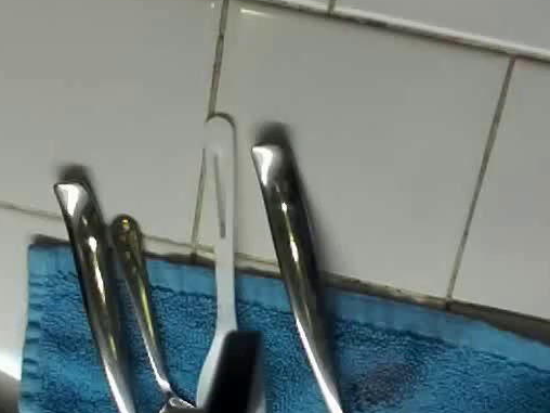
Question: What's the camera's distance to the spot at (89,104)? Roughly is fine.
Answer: About 0.33 m.

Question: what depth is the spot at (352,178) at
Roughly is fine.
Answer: About 0.32 m.

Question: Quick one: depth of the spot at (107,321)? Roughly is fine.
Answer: About 0.35 m.

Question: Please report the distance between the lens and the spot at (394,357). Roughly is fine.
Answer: About 0.34 m.

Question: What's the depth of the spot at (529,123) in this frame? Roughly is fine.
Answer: About 0.30 m.

